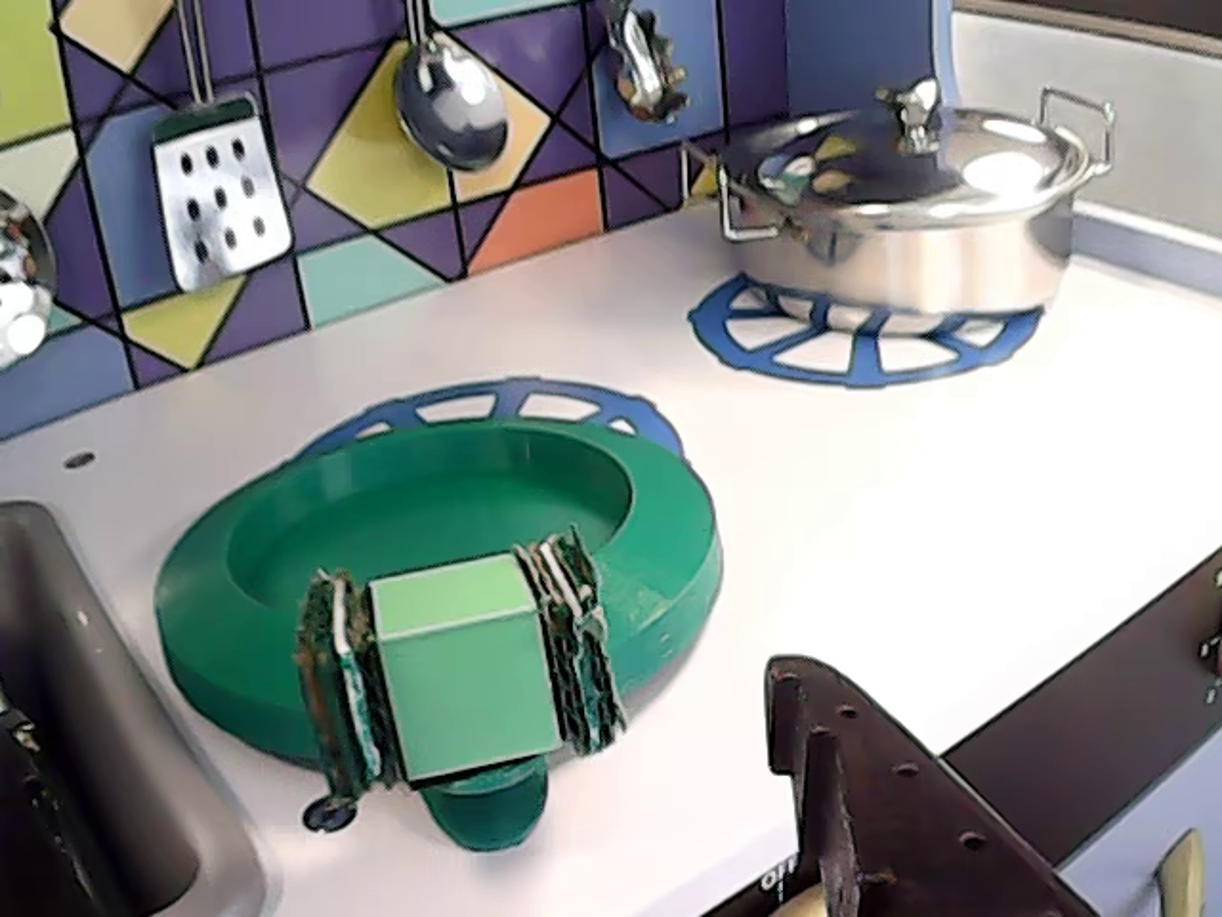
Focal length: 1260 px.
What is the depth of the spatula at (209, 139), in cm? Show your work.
Actual size ≈ 3.3 cm
Opposite edges: (152, 152), (262, 129)
Apparent size = sqrt((262 - 152)^2 + (152 - 129)^2) = 112 px
Depth = focal length * actual size / apparent size = 1260 * 3.3 / 112 = 37.1 cm
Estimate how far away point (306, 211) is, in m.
0.40
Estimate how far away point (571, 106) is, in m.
0.44
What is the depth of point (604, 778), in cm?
20.4
